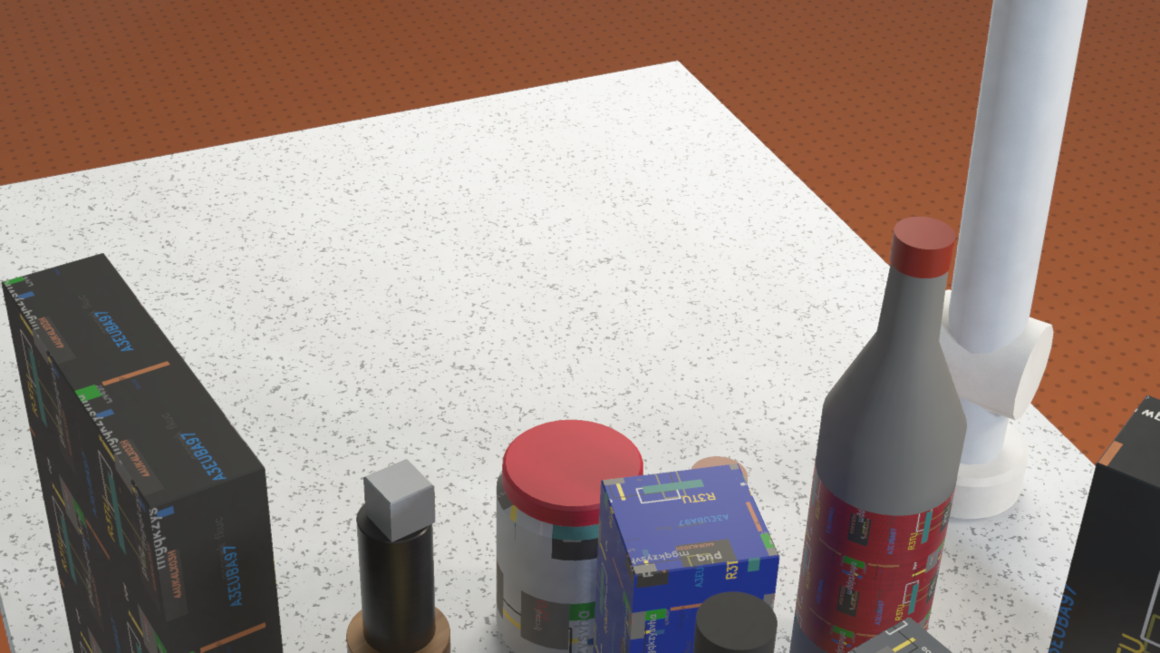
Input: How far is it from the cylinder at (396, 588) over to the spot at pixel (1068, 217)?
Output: It comes to 7.7 ft.
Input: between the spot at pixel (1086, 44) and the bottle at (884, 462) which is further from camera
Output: Farther: the spot at pixel (1086, 44)
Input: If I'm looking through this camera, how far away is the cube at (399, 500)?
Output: Estimated at 3.0 ft.
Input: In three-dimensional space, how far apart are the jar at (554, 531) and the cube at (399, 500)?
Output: Best guess: 0.4 ft.
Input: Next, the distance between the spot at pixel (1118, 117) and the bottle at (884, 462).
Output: approx 8.7 ft
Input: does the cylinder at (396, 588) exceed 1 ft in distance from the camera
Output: Yes
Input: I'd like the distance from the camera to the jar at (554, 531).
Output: Roughly 3.2 ft.
